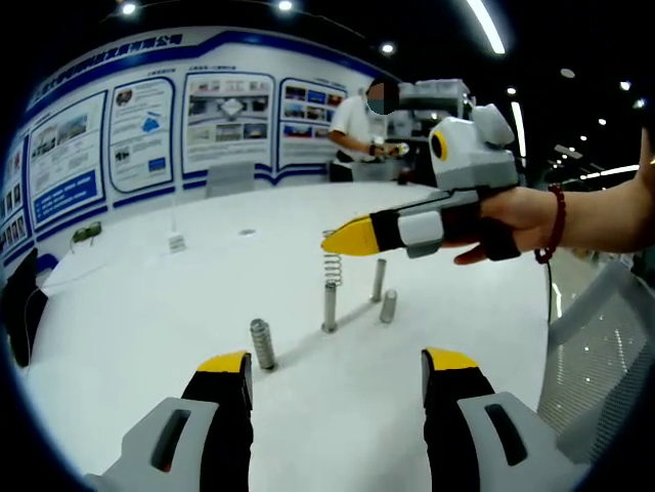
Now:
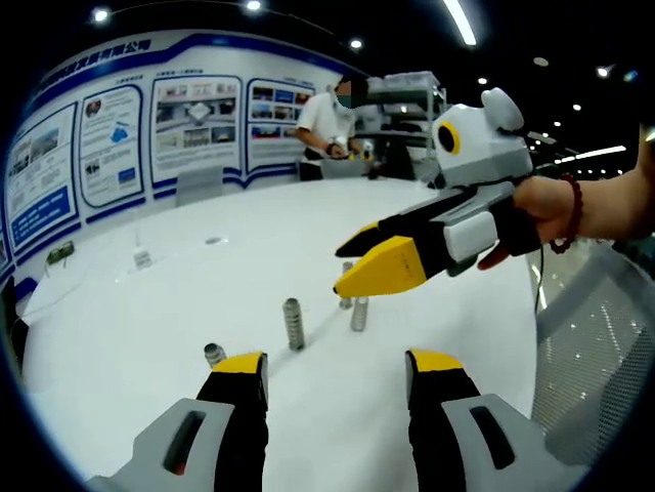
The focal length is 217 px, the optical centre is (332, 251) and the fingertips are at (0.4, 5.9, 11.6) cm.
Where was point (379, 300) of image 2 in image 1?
[407, 296]
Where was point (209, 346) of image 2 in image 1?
[255, 322]
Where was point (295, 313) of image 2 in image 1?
[332, 297]
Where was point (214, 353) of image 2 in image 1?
[259, 329]
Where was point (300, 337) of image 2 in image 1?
[332, 320]
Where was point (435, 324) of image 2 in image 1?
[456, 323]
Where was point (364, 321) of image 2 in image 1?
[392, 314]
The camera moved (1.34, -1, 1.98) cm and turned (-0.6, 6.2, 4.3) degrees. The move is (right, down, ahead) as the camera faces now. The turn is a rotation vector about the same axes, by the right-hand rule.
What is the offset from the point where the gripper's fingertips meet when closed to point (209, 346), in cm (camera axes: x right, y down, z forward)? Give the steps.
In image 1: (255, 322)
Lens distortion: too large to triangulate
Depth by eye ~ 12.5 cm
Right of the camera ~ -8.7 cm
Down from the camera ~ 6.7 cm
From the fingertips = (right, down, depth) - fingertips = (-8.7, 6.7, 12.5) - (0.4, 5.9, 11.6) = (-9.1, 0.8, 0.9) cm
If I closed now, would that point be between the fingertips? no
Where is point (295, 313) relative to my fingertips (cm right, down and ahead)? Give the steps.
In image 1: (332, 297)
Lens distortion: too large to triangulate
Depth by eye ~ 18.0 cm
Right of the camera ~ -3.2 cm
Down from the camera ~ 5.3 cm
From the fingertips = (right, down, depth) - fingertips = (-3.2, 5.3, 18.0) - (0.4, 5.9, 11.6) = (-3.6, -0.6, 6.4) cm
If I closed now, would that point be between the fingertips? no
